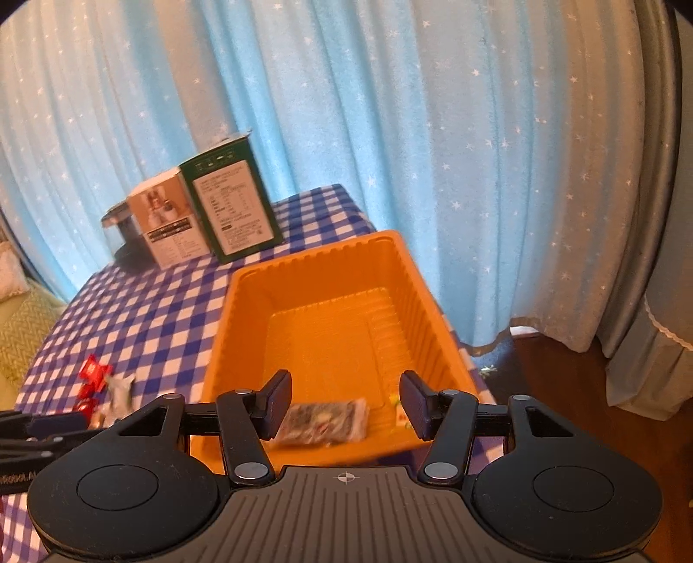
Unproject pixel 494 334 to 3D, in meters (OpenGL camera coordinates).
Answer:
(0.551, -0.130, -1.110)

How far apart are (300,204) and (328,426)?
0.566 meters

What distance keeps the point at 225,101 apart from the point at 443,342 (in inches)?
29.07

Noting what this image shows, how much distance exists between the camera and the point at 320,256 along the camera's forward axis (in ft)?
1.294

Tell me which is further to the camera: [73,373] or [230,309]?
[73,373]

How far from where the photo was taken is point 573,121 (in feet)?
2.068

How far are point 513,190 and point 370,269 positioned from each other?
62.4 centimetres

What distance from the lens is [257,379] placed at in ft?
1.077

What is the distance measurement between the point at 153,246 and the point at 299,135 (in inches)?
16.71

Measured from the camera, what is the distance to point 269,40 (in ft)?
1.805

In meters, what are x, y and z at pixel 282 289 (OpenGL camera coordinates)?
(-0.080, 0.013, -0.407)

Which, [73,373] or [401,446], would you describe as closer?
[401,446]

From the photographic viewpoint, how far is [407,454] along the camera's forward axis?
0.240m

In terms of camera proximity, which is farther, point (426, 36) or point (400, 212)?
point (400, 212)

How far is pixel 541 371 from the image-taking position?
1048mm

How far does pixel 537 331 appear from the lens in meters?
1.183

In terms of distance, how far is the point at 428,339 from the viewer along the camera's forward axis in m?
0.267

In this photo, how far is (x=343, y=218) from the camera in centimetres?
59.2

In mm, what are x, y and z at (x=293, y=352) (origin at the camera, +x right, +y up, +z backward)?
(-58, -60, -361)

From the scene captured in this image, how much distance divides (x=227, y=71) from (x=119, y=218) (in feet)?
1.446

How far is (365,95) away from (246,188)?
1.418 ft

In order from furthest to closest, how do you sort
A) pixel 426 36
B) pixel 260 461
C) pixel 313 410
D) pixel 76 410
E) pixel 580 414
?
1. pixel 580 414
2. pixel 426 36
3. pixel 76 410
4. pixel 313 410
5. pixel 260 461

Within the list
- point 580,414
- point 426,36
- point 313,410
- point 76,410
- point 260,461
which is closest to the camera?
point 260,461
